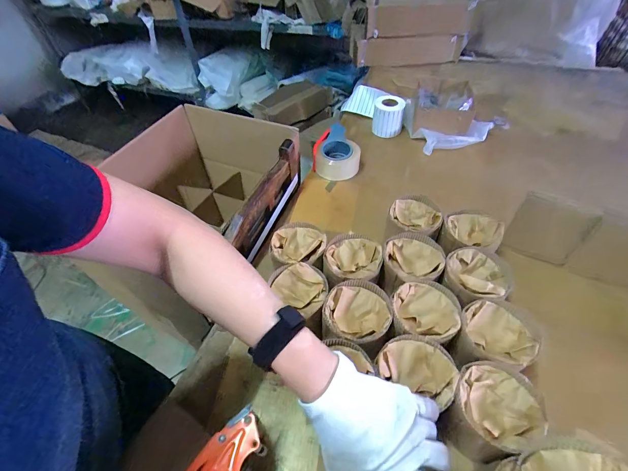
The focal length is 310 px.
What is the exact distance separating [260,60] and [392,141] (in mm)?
1255

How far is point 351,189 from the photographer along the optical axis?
75.8 cm

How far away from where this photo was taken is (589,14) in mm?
996

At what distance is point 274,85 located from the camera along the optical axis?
182.2cm

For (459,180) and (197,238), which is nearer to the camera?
(197,238)

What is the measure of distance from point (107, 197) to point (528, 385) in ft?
1.624

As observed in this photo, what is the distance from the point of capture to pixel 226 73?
184.2cm

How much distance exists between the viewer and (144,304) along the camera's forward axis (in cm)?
73.3

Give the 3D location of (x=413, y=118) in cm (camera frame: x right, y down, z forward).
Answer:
(30.2, -35.8, 93.5)

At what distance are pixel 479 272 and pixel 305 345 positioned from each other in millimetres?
356

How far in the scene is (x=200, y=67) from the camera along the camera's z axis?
1875mm

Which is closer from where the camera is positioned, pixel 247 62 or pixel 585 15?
pixel 585 15

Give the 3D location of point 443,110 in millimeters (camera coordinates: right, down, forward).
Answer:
(364, -353, 866)

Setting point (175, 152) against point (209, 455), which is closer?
point (209, 455)

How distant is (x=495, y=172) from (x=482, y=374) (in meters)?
0.614

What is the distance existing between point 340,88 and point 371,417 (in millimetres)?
1693

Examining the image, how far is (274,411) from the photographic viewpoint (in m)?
0.436

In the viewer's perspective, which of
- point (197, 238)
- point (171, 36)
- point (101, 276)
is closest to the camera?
point (197, 238)

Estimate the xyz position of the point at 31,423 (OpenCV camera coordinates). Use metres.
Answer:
(-0.177, 0.118, 0.193)

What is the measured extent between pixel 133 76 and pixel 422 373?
2.583m

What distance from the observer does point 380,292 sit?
0.463 metres

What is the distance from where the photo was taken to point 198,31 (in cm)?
182.0

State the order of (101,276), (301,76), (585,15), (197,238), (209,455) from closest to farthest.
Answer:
(197,238), (209,455), (101,276), (585,15), (301,76)
